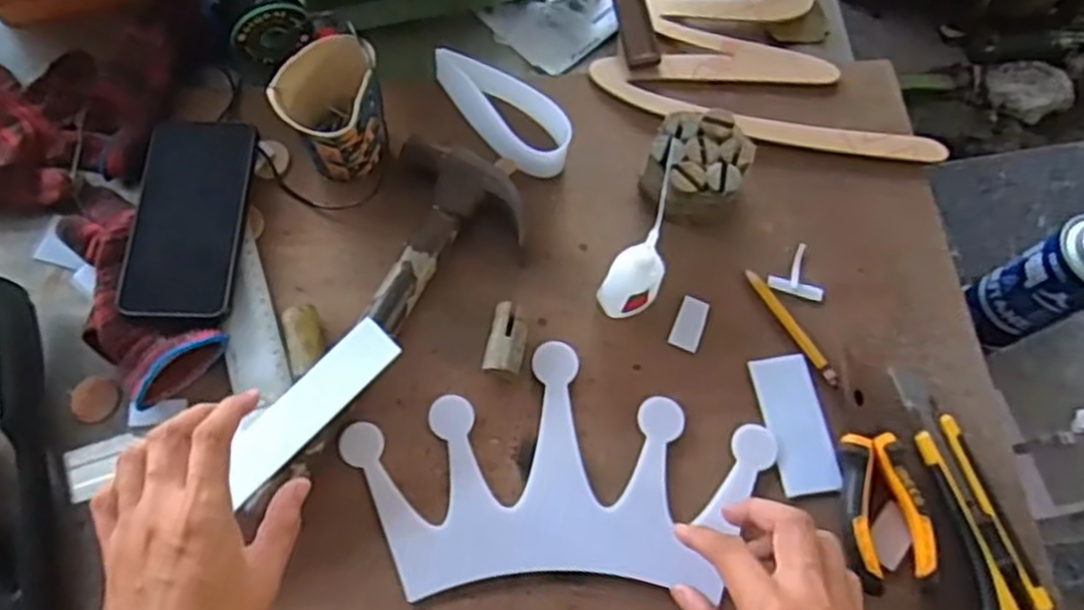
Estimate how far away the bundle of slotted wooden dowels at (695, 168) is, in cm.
58.9
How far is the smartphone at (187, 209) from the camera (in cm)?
58.2
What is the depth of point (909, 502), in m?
0.493
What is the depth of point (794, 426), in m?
0.536
